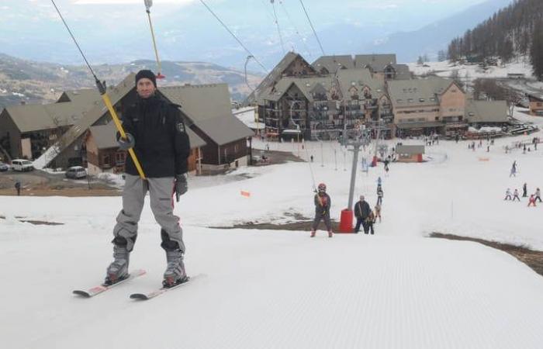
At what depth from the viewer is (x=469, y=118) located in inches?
3105

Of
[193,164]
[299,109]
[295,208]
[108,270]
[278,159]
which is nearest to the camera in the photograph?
[108,270]

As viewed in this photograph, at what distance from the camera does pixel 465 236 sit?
832 inches

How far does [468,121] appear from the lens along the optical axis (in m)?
78.3

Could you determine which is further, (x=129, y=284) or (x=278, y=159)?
(x=278, y=159)

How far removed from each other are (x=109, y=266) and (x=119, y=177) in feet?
115

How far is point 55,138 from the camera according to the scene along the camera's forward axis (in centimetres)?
5841

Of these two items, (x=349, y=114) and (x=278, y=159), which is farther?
(x=349, y=114)

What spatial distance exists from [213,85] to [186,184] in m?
49.7

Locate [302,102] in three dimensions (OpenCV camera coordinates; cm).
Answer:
(427, -999, 7231)

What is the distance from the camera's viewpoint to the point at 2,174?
4416 centimetres

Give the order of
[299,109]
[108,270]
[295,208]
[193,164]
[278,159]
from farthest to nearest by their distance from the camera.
[299,109], [278,159], [193,164], [295,208], [108,270]

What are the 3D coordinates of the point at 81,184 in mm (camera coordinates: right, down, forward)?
(-13867, 709, 37969)

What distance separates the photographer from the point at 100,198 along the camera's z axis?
2583cm

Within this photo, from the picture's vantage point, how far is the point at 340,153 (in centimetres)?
5916

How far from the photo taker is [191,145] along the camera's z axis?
42438mm

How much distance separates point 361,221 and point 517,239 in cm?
761

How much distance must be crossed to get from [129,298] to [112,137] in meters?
38.7

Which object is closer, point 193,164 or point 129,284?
point 129,284

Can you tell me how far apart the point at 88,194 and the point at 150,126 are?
25.6 metres

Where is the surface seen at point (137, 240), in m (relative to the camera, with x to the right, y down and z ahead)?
(-2.43, 1.19, 9.42)

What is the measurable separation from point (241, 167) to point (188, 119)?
6396mm

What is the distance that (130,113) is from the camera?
563cm
